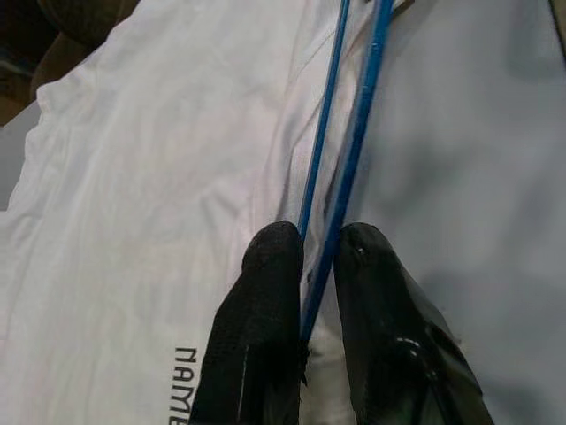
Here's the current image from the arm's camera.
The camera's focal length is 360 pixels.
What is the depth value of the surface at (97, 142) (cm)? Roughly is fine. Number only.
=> 35
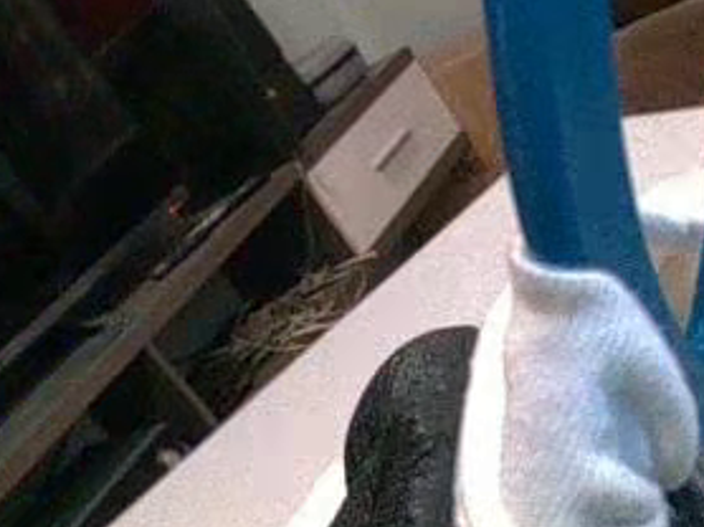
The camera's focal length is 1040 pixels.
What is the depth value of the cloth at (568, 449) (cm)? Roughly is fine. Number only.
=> 6
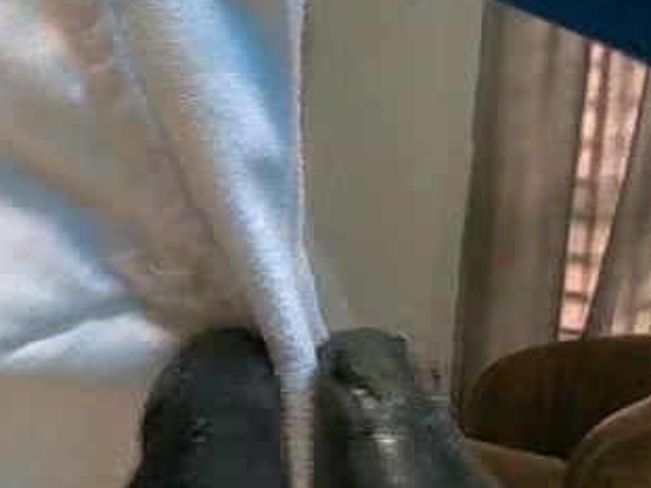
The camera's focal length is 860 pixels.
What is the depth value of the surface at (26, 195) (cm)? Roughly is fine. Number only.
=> 9
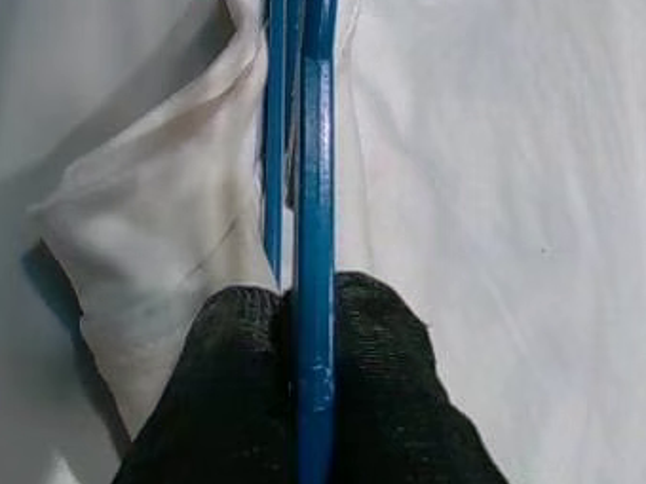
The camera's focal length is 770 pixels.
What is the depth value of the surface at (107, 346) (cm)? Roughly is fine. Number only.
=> 13
